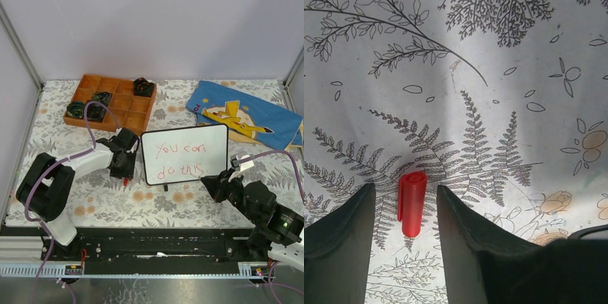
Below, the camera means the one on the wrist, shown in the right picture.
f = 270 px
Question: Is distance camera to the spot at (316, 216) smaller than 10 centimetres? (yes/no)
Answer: No

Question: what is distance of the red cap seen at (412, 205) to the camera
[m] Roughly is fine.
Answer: Roughly 0.15 metres

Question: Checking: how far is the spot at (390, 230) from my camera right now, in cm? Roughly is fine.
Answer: Roughly 16 centimetres

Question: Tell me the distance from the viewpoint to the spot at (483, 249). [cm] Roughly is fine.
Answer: Roughly 6 centimetres

